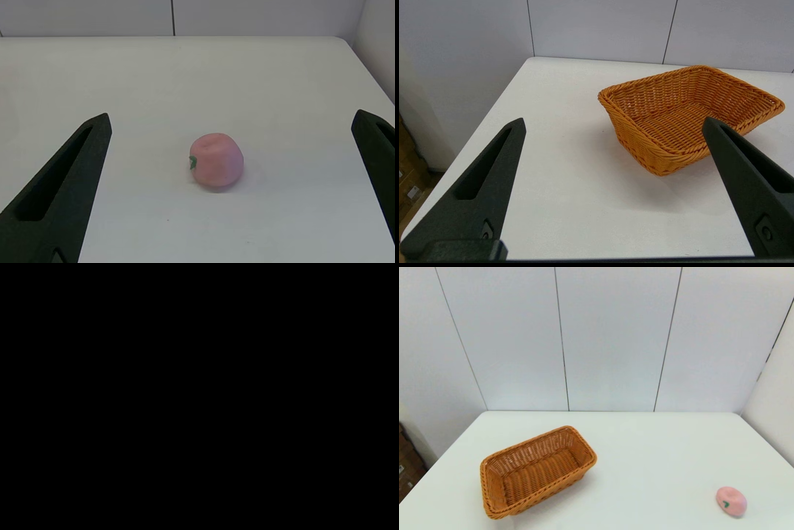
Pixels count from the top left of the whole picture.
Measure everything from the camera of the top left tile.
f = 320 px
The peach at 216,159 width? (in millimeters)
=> 57mm
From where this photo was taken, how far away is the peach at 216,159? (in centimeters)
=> 32.7cm
